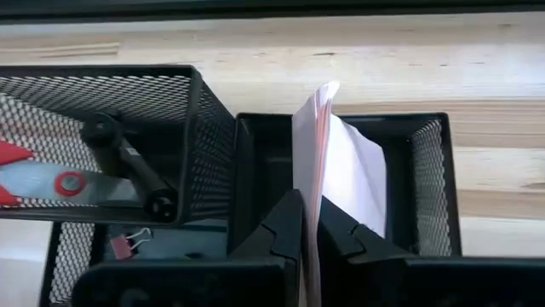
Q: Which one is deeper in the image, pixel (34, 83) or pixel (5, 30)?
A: Pixel (5, 30)
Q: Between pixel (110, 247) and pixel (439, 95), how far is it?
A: Roughly 24.5cm
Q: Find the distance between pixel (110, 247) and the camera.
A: Roughly 18.6cm
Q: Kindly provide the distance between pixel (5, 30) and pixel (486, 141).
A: Roughly 37.8cm
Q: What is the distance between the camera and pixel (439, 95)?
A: Roughly 18.5cm
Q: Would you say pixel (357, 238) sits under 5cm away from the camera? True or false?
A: False
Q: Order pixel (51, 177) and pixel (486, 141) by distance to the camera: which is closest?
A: Pixel (51, 177)
